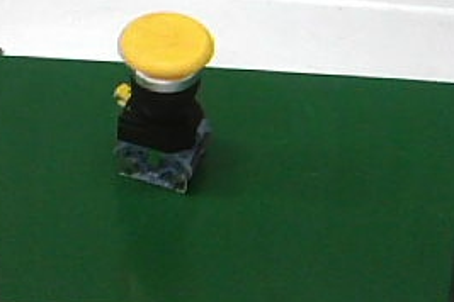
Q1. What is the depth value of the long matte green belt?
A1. It's 37.1 centimeters away.

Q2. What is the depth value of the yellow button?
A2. It's 32.5 centimeters away.

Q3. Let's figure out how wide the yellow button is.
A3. About 3.7 centimeters, judging by the image.

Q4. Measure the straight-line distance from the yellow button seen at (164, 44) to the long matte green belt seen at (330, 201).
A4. About 10.7 centimeters, straight-line.

